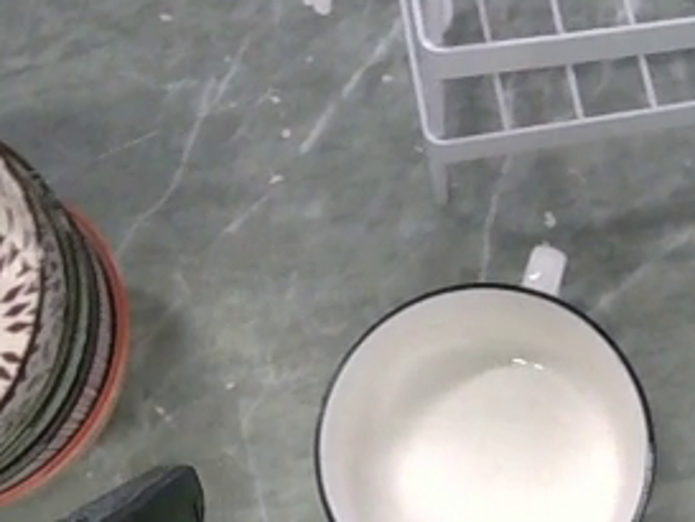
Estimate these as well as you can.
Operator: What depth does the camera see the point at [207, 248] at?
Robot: 39.8 centimeters
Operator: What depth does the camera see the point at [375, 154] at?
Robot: 40.5 centimeters
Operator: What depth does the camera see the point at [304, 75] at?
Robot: 42.2 centimeters
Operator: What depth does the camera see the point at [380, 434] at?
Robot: 34.9 centimeters
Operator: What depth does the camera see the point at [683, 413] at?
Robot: 35.3 centimeters
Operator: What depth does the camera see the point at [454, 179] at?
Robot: 39.8 centimeters
